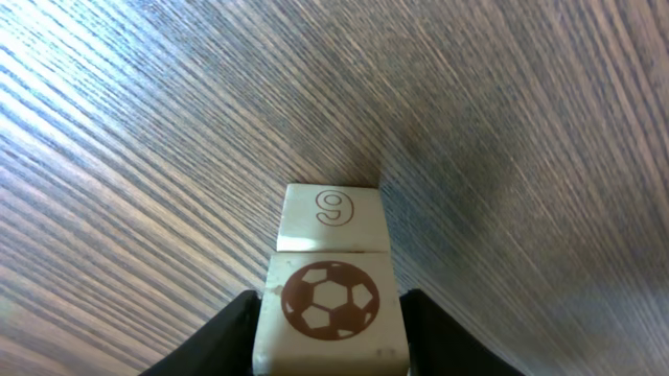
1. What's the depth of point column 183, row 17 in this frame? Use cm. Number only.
8.5
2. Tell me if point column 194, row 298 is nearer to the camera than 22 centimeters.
yes
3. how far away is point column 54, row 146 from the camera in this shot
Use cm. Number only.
10.5
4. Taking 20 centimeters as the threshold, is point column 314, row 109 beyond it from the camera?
no
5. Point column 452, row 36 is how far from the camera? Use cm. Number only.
8.9
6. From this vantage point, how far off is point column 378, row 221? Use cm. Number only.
9.6
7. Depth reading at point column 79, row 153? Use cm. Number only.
10.6
